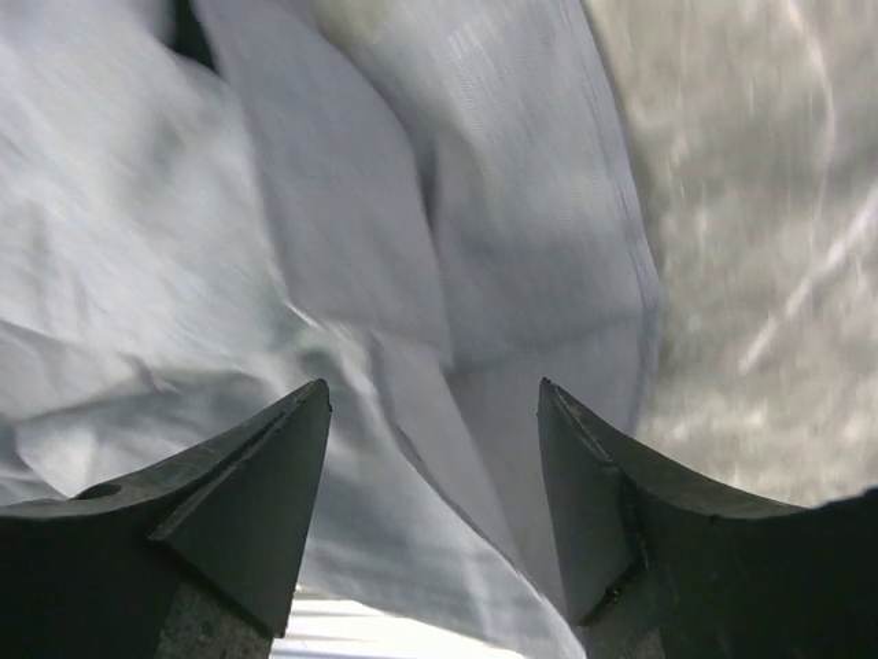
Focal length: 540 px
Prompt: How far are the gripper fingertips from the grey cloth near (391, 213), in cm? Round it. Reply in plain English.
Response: Distance from the claw tips to the grey cloth near (391, 213) is estimated at 8 cm.

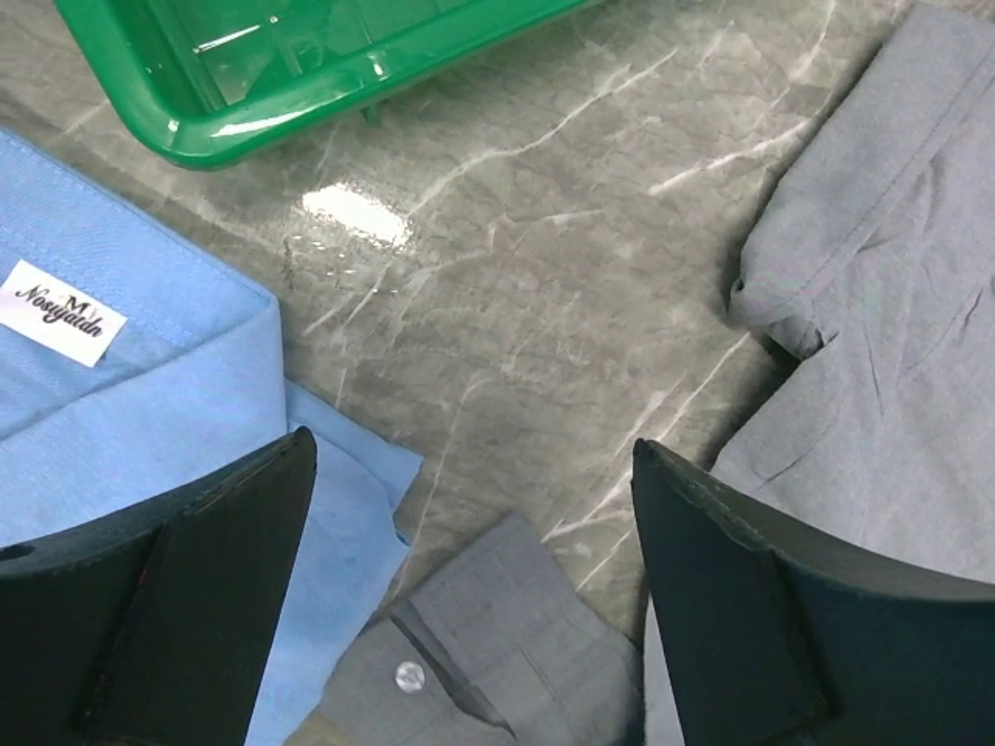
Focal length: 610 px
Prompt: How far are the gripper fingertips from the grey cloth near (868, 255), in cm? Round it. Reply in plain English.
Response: Distance from the claw tips to the grey cloth near (868, 255) is estimated at 21 cm.

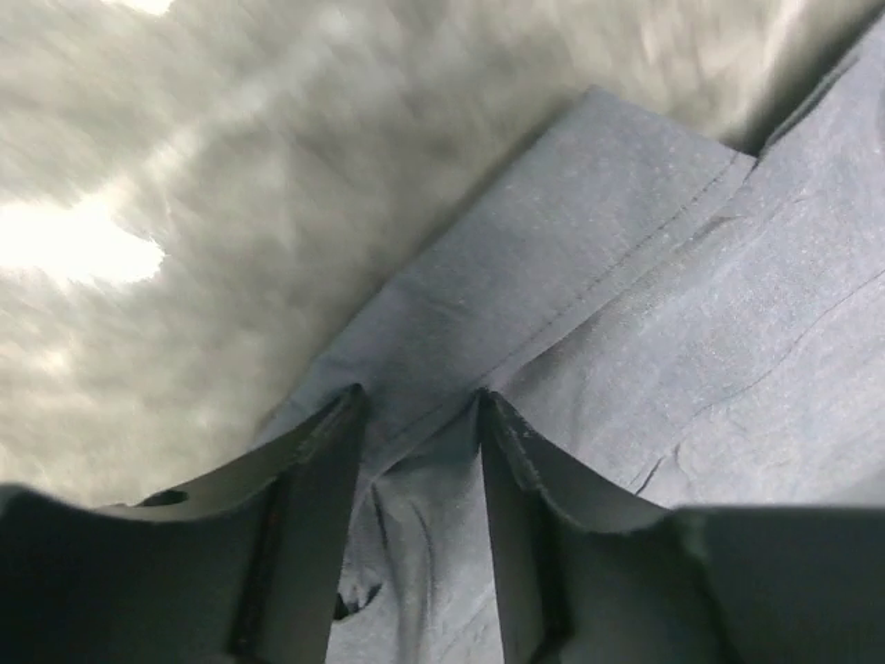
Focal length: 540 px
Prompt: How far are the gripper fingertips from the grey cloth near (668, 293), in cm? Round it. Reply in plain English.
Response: Distance from the claw tips to the grey cloth is estimated at 8 cm.

